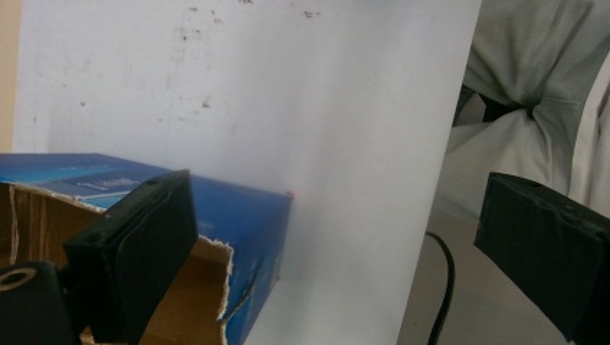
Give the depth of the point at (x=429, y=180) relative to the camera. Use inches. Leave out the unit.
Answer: 12.4
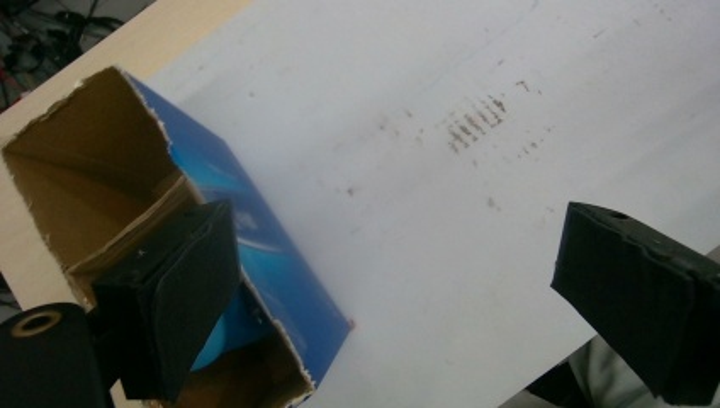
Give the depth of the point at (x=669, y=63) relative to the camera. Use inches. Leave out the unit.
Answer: 14.8
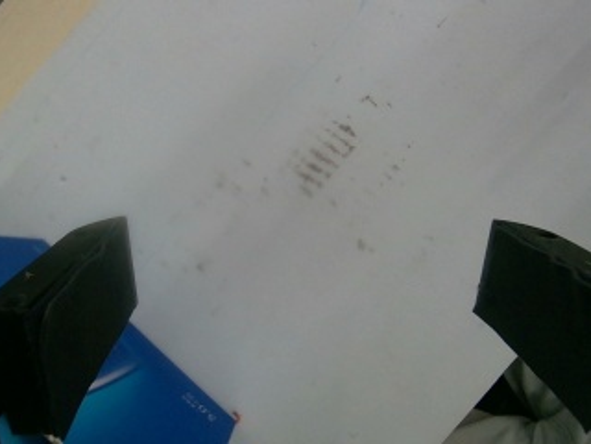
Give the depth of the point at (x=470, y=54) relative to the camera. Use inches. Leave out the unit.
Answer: 14.5
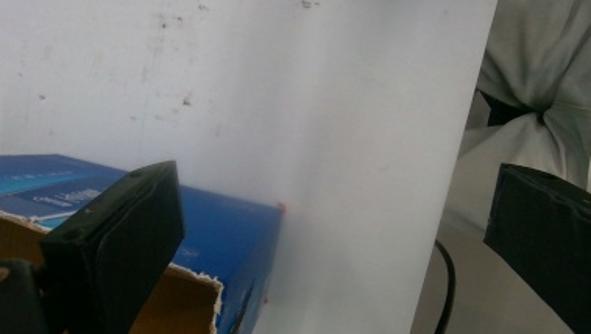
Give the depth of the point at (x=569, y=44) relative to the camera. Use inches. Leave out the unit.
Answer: 15.1
